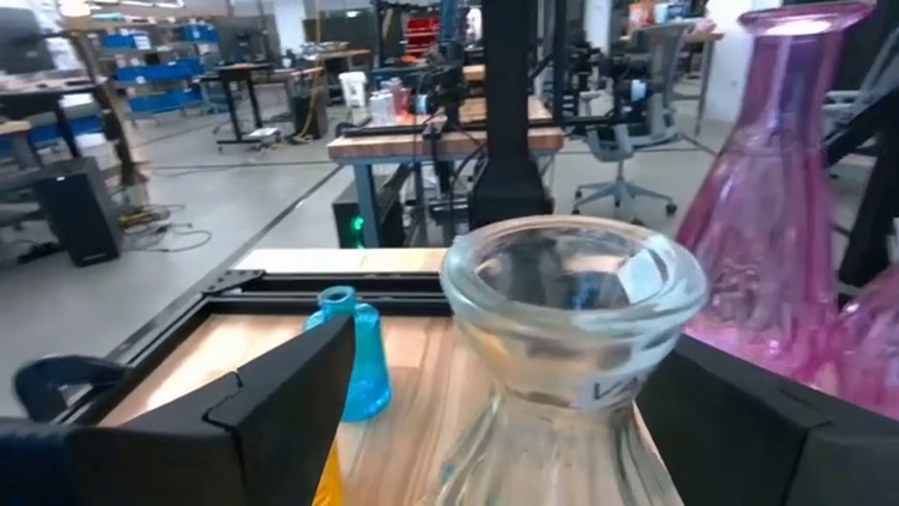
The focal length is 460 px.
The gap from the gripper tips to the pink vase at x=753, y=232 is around 4.7 in.
